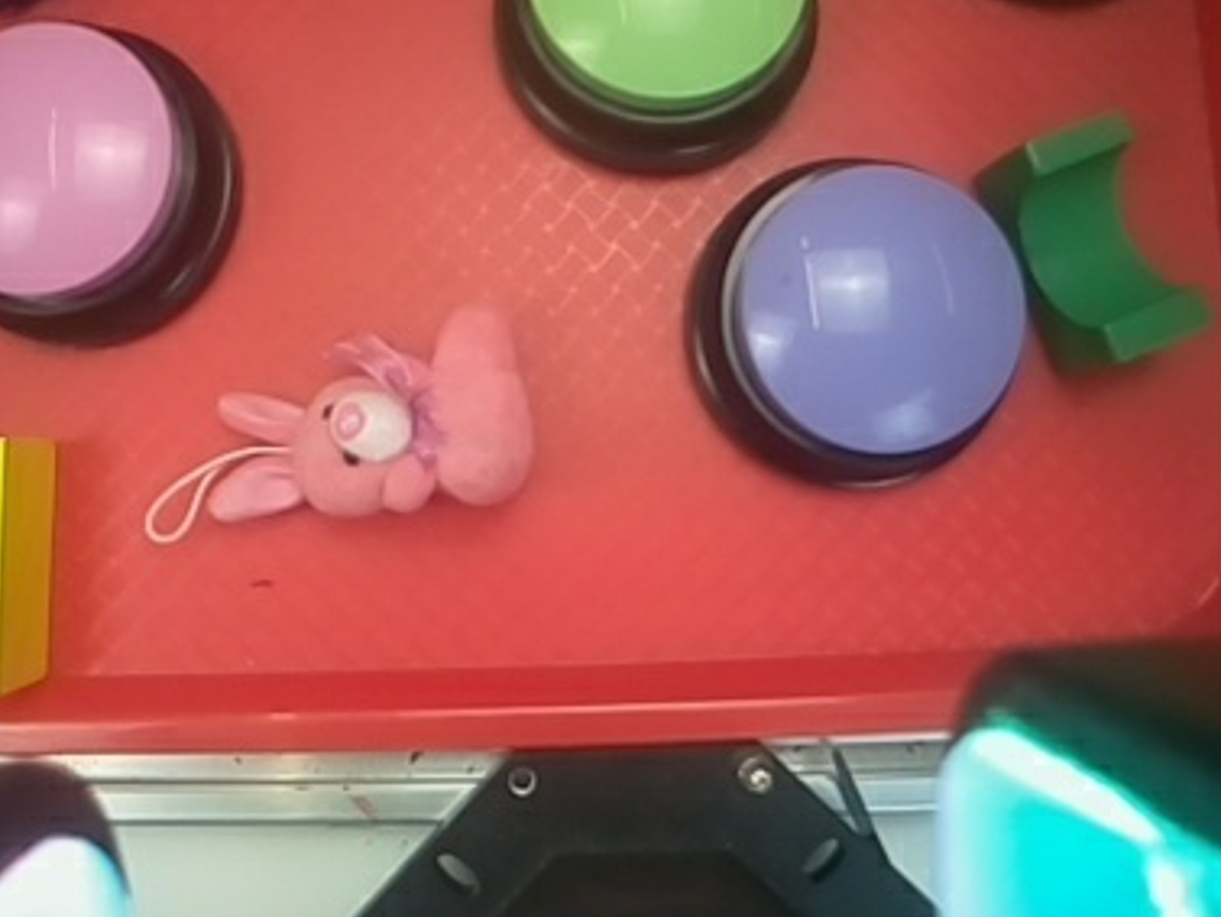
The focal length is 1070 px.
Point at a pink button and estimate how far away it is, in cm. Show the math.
Location: (43, 137)
Opposite edges: (45, 24), (45, 296)
Span in pixels = 296 - 24 = 272 px
Actual span: about 6.8 cm
Depth = focal length * actual span / span in pixels = 1070 * 6.8 / 272 = 26.8 cm
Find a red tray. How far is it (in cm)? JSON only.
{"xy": [668, 591], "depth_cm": 29.3}
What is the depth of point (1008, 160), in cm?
27.8
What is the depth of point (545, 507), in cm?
29.3
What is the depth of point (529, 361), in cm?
29.4
